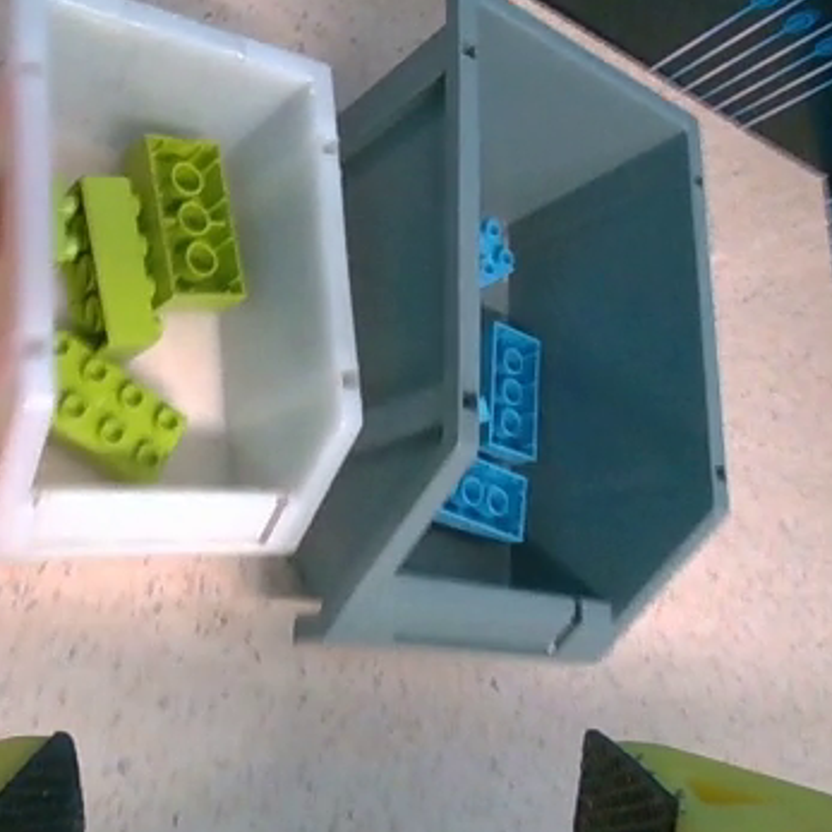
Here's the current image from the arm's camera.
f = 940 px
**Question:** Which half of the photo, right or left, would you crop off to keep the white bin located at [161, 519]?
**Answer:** Right

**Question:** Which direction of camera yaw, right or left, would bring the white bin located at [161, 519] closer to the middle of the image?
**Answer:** Left

